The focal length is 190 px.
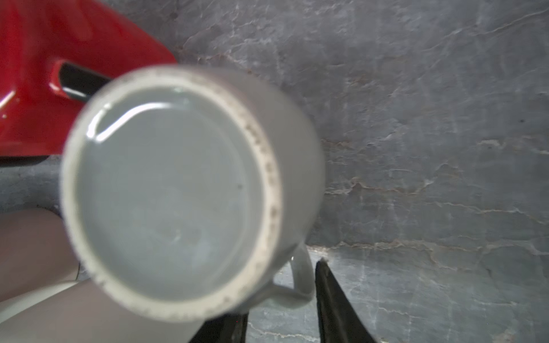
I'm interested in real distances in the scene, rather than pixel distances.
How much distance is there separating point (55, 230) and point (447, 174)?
0.307 metres

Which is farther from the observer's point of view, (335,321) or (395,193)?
(395,193)

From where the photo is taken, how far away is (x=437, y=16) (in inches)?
4.79

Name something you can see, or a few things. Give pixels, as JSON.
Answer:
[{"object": "red mug", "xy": [44, 74]}]

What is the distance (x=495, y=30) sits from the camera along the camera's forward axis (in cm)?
11.8

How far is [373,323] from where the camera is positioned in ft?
0.458

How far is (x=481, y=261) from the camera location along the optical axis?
0.128 metres

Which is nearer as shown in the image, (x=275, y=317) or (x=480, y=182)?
(x=480, y=182)

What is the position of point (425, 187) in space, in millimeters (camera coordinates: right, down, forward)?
(96, 14, 129)

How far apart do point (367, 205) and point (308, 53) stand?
0.349 ft

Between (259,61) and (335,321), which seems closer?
(335,321)

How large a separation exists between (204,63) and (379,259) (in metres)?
0.183

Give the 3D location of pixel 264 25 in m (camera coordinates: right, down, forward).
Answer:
(-0.013, -0.092, 0.136)

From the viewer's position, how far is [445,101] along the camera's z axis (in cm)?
12.4

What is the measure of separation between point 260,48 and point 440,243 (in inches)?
6.92

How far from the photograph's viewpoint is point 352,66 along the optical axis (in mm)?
130

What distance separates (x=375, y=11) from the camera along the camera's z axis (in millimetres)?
126

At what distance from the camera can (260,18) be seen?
0.136 m
